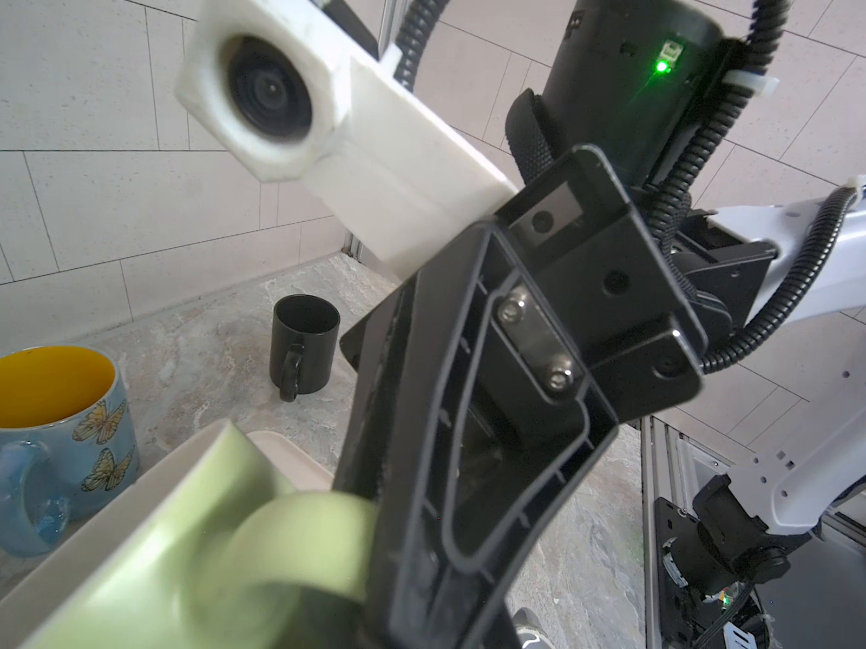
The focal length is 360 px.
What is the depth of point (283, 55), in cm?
7.8
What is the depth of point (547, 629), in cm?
36.7
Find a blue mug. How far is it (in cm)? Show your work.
Pixel: (43, 404)
Opposite edges: (26, 349), (72, 519)
Size in the image = √((72 - 26)² + (519 - 349)²) = 176 px
Real size ≈ 13.1 cm
Distance = focal length × real size / size in the image = 360 × 13.1 / 176 = 26.8 cm
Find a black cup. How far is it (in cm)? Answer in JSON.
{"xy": [306, 318], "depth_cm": 49.0}
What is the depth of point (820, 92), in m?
0.484
